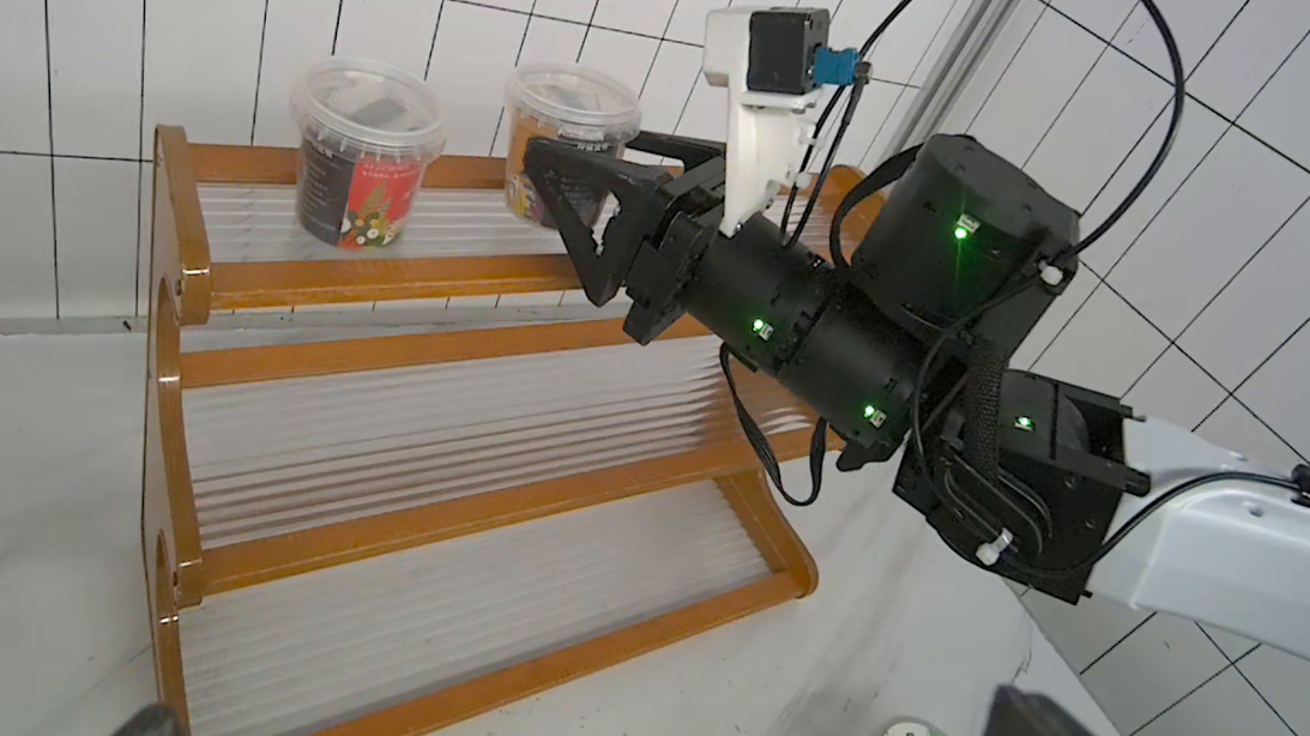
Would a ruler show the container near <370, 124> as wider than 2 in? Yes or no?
Yes.
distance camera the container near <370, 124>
13.7 in.
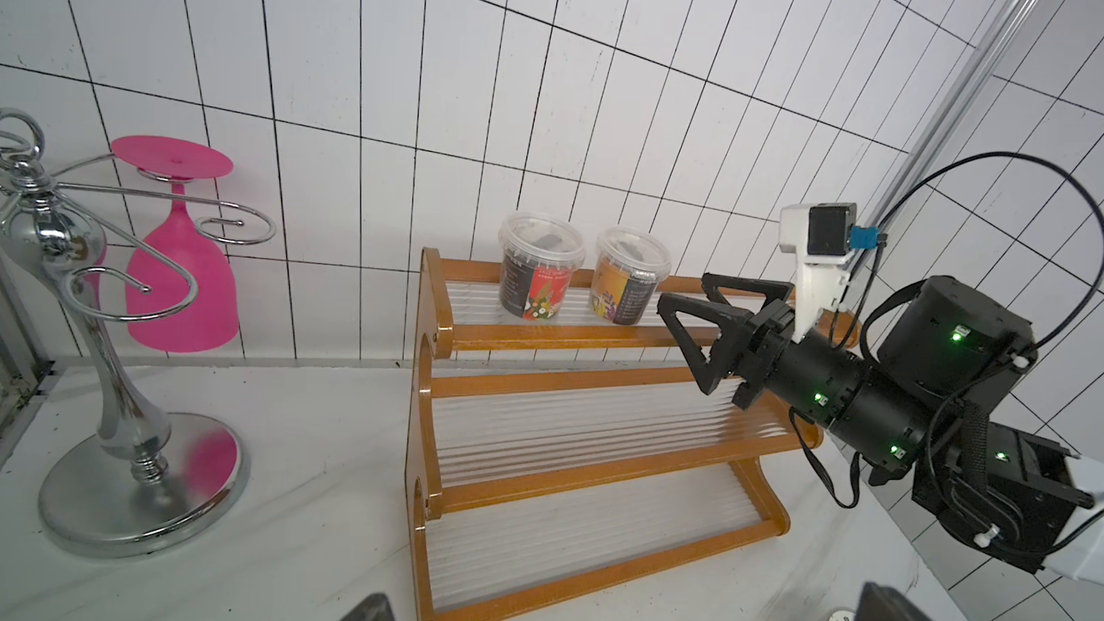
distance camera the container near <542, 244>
14.3 in.
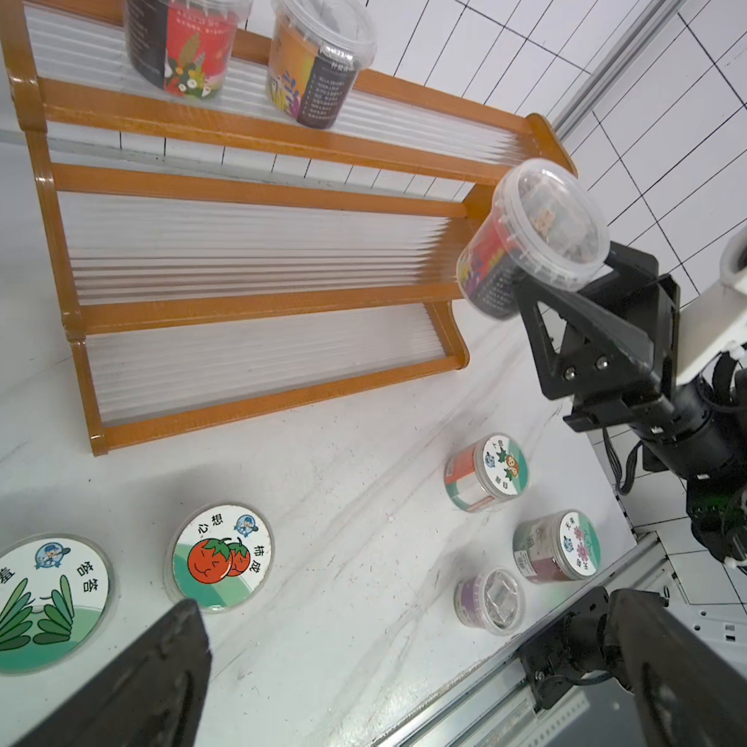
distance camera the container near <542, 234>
9.5 in.
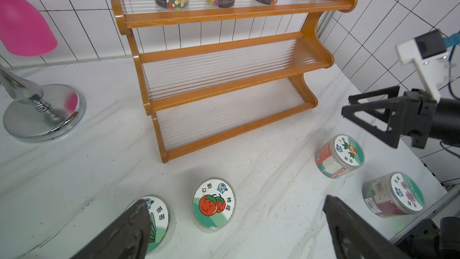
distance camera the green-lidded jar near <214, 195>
12.8 in.
